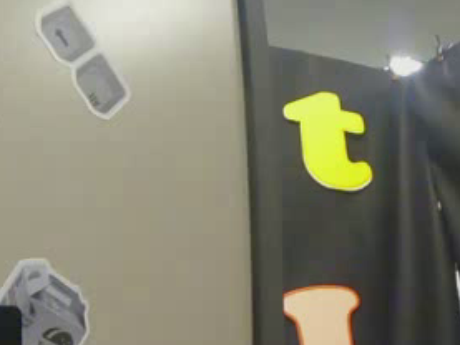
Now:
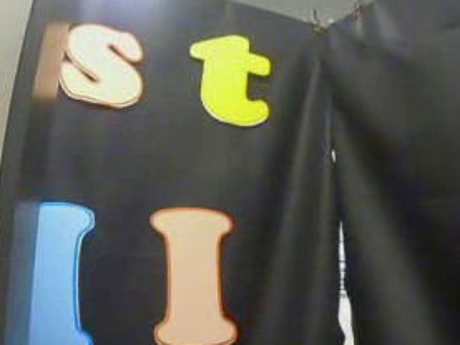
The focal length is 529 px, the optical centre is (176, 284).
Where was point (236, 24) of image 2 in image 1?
[321, 79]
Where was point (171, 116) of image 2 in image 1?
[282, 186]
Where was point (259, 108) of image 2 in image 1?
[363, 169]
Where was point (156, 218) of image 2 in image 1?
[287, 298]
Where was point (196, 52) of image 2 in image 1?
[290, 113]
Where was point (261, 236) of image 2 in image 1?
[383, 305]
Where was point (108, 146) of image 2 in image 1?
hidden
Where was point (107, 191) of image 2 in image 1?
hidden
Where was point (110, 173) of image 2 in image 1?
hidden
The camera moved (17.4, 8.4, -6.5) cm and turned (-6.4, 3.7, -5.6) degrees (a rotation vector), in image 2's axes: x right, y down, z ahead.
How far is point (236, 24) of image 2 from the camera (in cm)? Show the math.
Same point in image 1: (321, 79)
Lens distortion: too large to triangulate
Depth ≈ 111.9 cm
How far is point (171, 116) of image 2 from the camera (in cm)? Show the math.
Same point in image 1: (282, 186)
Lens distortion: too large to triangulate
Depth ≈ 102.6 cm
